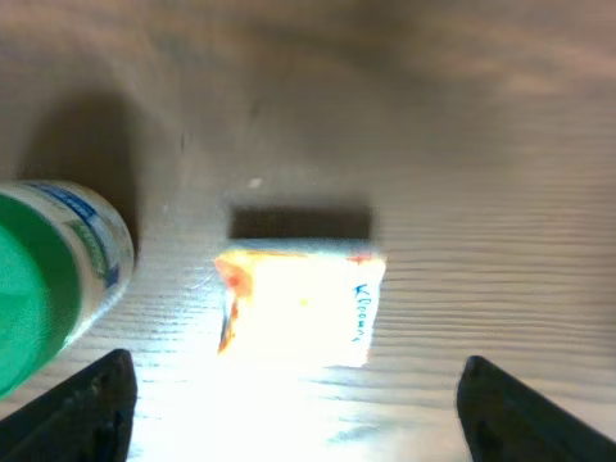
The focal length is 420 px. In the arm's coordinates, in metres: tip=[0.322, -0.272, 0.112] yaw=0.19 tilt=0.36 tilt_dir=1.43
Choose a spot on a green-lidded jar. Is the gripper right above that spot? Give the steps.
Green-lidded jar: pixel (10, 254)
Spot straight below the gripper: (276, 294)
Gap right in the image ≈ -0.076 m
Gap up in the image ≈ 0.025 m
Image right, in the arm's axes = (cos(yaw), sin(yaw)) = (cos(0.19), sin(0.19)) = (0.982, 0.189)
Image up, in the arm's axes = (-sin(yaw), cos(yaw)) = (-0.189, 0.982)
Move = gap right × image right + gap up × image up = -0.076 × (0.982, 0.189) + 0.025 × (-0.189, 0.982) = (-0.079, 0.010) m
Target = tip + move = (0.322, -0.272) + (-0.079, 0.010) = (0.243, -0.262) m
Distance to move = √((-0.079)² + 0.010²) = 0.080 m
Lined up (within 0.02 m)? 0.080 ≥ 0.02, so no
